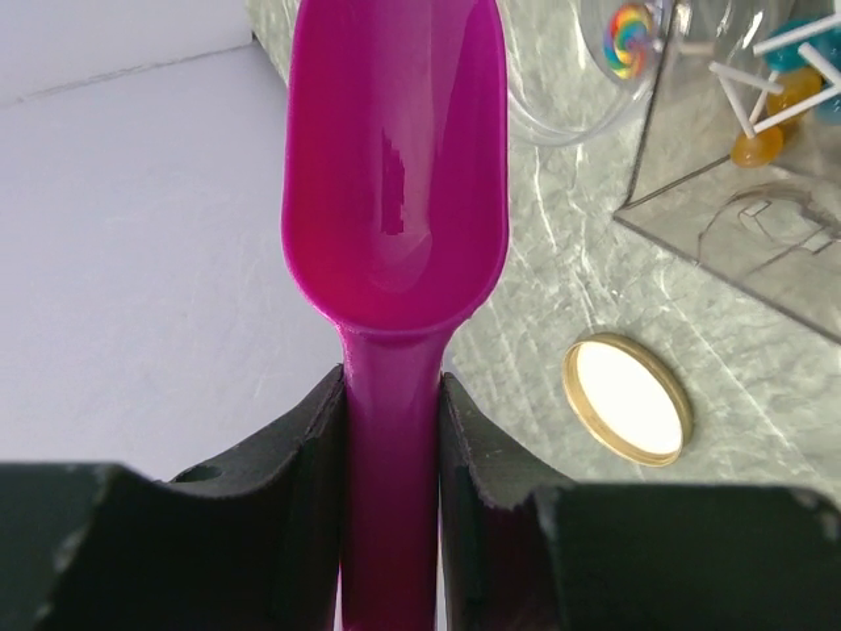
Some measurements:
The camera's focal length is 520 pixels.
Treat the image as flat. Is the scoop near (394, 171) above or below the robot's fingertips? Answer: Above
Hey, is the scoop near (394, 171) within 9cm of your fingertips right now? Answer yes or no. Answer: Yes
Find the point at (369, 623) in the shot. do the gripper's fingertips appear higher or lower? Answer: Higher
